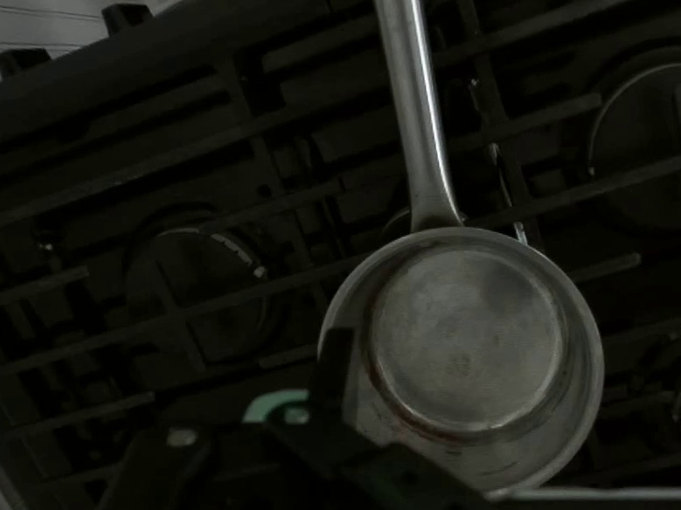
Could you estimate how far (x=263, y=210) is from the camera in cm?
42.3

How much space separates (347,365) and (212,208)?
14.74 inches

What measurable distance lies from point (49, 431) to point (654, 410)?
48.6cm

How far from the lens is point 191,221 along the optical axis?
49.3 centimetres

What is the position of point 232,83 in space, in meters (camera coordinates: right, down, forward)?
(-0.065, -0.105, 0.407)

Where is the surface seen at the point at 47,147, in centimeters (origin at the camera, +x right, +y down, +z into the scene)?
(-20.4, -7.6, 48.0)

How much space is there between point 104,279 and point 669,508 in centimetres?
50.3

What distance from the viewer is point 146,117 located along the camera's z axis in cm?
45.8

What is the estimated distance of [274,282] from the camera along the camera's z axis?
0.437 metres

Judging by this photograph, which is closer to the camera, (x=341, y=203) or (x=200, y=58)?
(x=200, y=58)

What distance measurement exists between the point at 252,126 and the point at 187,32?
6.4 centimetres

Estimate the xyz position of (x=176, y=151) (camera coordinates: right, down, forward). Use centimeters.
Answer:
(-10.3, -6.5, 42.3)

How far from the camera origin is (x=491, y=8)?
0.399 meters

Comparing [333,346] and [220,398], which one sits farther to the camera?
[220,398]

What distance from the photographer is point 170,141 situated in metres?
0.464

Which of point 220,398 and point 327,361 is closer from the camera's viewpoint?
point 327,361

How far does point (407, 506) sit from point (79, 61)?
1.329 ft

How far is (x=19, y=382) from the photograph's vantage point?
548 mm

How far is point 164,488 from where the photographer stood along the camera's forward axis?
0.097 m

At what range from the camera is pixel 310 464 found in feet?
0.334

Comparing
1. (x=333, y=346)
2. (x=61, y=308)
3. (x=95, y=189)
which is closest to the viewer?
(x=333, y=346)

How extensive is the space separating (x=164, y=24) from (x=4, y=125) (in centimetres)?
13.3

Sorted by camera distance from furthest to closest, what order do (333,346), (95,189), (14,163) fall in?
(14,163) → (95,189) → (333,346)
